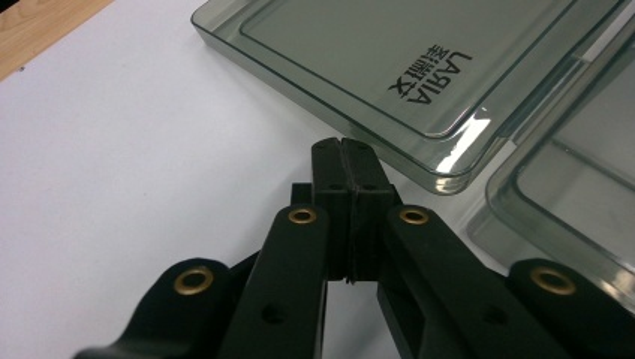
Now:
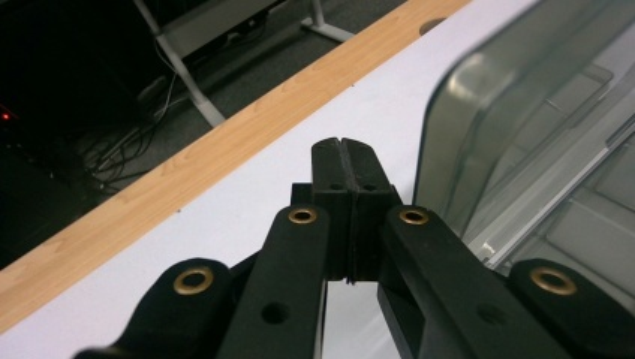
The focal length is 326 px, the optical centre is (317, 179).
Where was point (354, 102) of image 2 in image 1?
out of view
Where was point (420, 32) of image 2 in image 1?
out of view
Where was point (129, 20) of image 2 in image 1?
out of view
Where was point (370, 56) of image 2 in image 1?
out of view
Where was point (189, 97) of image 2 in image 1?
out of view
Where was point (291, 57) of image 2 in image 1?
out of view
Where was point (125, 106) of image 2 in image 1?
out of view
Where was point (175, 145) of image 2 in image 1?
hidden
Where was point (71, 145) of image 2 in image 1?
out of view
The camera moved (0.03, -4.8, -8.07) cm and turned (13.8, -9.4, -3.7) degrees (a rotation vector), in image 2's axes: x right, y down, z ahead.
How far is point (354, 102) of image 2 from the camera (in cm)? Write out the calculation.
In image 1: out of view, so can't triangulate
Depth ≈ 30.7 cm
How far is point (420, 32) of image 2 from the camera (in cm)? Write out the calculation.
In image 1: out of view, so can't triangulate
Depth ≈ 39.0 cm
